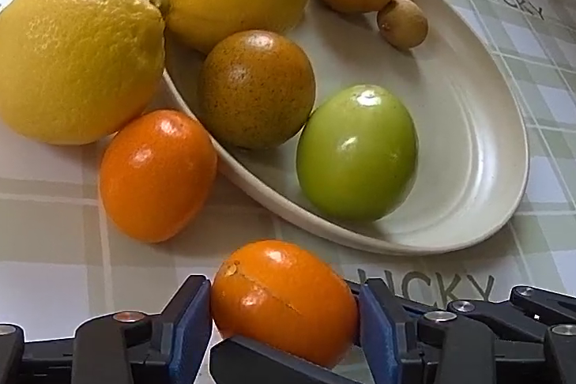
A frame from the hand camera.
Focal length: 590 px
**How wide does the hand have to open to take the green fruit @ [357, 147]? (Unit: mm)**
43 mm

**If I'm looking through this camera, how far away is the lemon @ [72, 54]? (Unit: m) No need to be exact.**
0.16 m

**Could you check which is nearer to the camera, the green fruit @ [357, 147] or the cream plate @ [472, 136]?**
The green fruit

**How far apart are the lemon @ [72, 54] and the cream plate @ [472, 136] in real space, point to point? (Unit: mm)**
205 mm

